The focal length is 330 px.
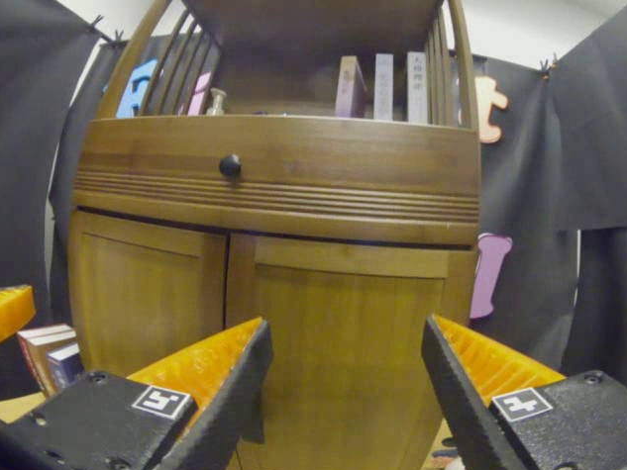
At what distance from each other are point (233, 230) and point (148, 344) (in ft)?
0.76

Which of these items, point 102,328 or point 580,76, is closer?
point 102,328

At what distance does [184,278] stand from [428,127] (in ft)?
1.19

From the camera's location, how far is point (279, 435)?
36.3 centimetres

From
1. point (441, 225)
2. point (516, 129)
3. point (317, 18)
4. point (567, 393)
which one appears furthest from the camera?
point (516, 129)

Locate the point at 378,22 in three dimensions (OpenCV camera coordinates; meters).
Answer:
(0.152, -0.606, 0.624)

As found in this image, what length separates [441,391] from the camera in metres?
0.11

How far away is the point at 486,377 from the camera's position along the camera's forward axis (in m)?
0.09

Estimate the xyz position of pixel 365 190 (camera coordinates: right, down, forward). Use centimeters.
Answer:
(5.8, -5.5, 34.4)

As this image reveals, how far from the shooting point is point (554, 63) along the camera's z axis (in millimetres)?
971

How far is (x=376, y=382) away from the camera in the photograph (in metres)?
0.34

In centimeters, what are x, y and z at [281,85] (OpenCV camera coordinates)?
(-10.6, -50.3, 85.7)

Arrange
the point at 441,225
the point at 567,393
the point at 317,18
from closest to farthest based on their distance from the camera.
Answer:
the point at 567,393 → the point at 441,225 → the point at 317,18

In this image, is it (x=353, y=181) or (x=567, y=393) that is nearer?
(x=567, y=393)

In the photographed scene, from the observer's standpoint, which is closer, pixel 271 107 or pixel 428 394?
pixel 428 394

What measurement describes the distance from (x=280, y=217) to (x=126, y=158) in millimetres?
247

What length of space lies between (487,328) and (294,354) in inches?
30.81

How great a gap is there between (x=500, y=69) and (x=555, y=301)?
109.9 centimetres

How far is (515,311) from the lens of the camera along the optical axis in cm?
85.8

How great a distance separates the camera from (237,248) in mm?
361

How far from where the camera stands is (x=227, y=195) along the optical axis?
0.36m

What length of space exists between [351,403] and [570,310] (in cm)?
94.1

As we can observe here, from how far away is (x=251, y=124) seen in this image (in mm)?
367
